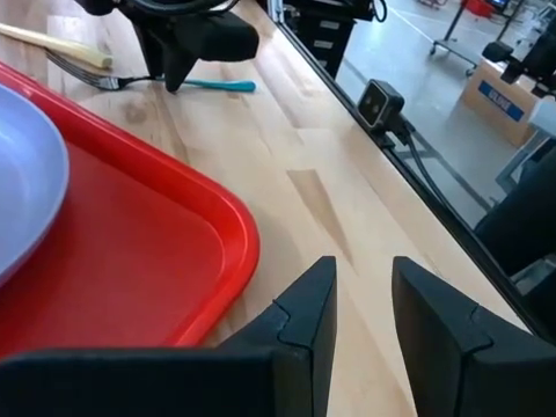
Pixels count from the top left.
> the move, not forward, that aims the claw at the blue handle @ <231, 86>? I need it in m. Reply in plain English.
The lateral and vertical move bringing the gripper in line with the blue handle @ <231, 86> is 0.132 metres to the left and 0.045 metres up.
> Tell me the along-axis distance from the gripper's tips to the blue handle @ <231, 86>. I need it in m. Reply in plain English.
Counting only the direction the gripper points, the blue handle @ <231, 86> is ahead of the jaw tips by 0.362 metres.
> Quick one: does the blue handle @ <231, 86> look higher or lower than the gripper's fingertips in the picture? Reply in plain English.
The blue handle @ <231, 86> is higher in the picture.
